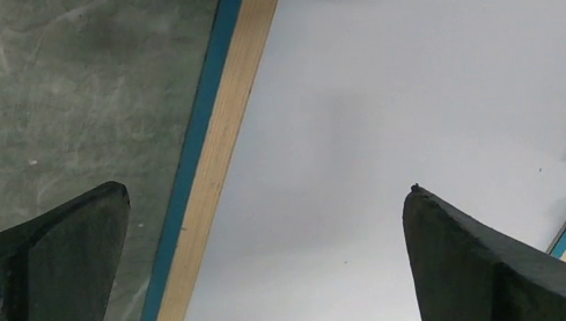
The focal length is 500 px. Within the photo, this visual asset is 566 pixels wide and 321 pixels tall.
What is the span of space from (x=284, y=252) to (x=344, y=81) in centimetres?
10.7

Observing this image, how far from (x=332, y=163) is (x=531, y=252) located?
178mm

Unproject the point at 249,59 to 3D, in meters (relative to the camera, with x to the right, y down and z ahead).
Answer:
(-0.014, -0.043, 0.213)

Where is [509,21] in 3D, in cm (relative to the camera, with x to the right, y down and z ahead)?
(12.6, -7.7, 27.2)

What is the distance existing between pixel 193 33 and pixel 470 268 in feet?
0.476

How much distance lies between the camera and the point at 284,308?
12.64 inches

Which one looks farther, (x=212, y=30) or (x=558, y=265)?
(x=212, y=30)

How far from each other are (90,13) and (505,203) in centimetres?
31.2

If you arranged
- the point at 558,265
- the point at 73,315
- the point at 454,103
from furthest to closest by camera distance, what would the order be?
the point at 454,103 → the point at 73,315 → the point at 558,265

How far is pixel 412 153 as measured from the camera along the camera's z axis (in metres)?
0.295

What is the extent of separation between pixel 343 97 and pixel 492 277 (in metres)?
0.172

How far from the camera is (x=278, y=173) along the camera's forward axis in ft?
0.849

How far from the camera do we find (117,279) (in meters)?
0.252

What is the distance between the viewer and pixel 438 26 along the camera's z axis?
25.2 centimetres

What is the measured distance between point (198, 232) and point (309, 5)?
4.76 inches

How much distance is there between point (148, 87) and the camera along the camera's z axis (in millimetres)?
204

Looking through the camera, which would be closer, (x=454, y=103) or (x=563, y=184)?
(x=454, y=103)

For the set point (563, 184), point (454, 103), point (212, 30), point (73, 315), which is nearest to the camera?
point (73, 315)

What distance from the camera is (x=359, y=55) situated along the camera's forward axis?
240 millimetres

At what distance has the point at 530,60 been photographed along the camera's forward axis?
0.297m

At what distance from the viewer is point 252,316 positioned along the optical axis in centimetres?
31.1

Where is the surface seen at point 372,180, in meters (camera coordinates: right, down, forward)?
(0.052, 0.011, 0.292)

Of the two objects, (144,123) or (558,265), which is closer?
(558,265)
